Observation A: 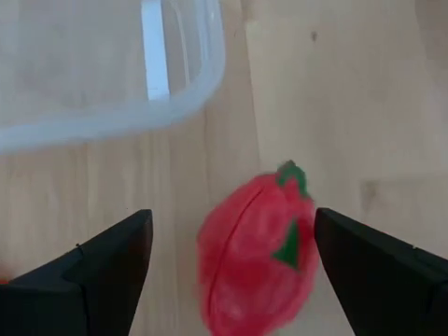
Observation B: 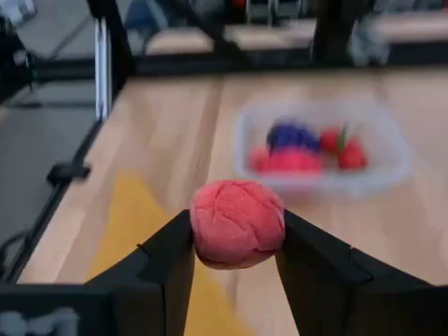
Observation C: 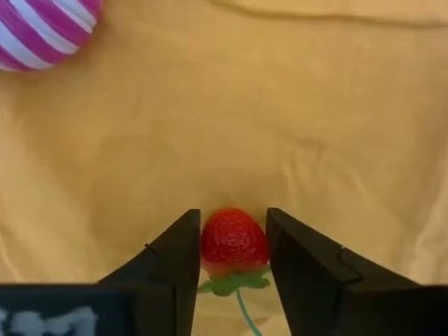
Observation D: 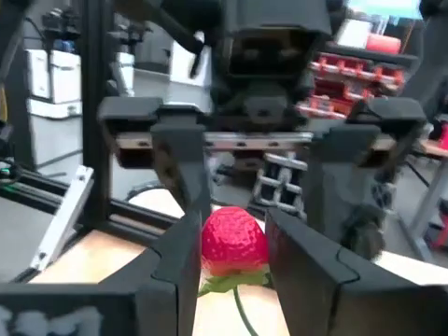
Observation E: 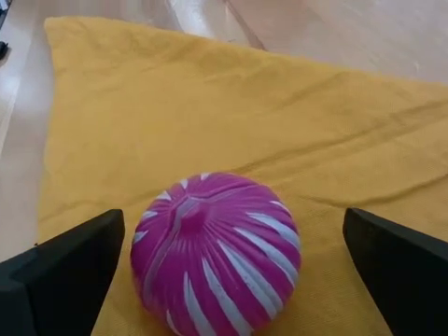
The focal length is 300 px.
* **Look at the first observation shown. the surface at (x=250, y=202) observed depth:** 0.127 meters
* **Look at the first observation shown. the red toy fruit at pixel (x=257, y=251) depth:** 0.118 meters
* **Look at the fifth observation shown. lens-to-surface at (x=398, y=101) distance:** 0.149 meters
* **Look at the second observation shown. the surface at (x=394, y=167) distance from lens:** 0.326 meters
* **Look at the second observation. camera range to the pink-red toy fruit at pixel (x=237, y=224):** 0.087 meters
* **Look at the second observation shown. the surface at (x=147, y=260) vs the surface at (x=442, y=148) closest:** the surface at (x=147, y=260)
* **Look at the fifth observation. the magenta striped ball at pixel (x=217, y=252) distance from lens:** 0.084 meters
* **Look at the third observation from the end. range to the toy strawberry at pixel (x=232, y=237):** 0.102 meters
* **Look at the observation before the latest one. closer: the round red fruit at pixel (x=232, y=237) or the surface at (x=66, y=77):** the round red fruit at pixel (x=232, y=237)
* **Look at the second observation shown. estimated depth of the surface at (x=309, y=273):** 0.076 meters
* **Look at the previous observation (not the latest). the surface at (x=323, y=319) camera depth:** 0.065 meters
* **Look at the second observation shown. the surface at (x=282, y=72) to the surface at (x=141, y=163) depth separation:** 0.110 meters
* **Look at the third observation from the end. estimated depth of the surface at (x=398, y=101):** 0.103 meters
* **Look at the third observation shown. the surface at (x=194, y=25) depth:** 0.101 meters
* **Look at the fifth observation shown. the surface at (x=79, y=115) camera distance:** 0.188 meters
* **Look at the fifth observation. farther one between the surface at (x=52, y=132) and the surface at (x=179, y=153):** the surface at (x=52, y=132)
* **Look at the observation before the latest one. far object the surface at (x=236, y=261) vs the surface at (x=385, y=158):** the surface at (x=385, y=158)
